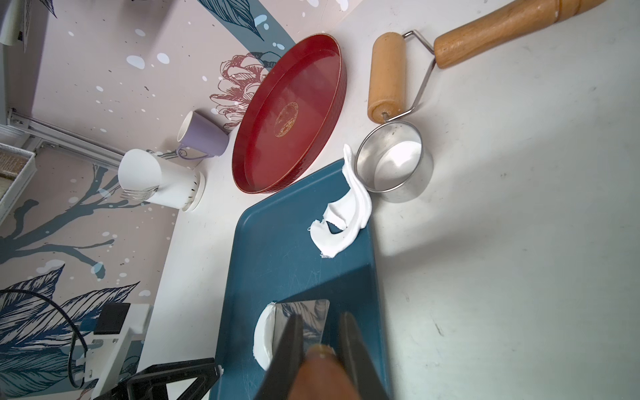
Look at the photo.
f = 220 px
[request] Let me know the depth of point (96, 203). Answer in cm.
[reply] 64.1cm
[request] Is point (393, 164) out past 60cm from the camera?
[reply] no
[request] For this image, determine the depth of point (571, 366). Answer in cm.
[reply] 12.7cm
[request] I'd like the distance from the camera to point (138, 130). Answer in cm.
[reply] 63.8cm
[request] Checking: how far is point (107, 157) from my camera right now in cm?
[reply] 66.9cm
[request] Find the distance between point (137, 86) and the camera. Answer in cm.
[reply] 53.4cm
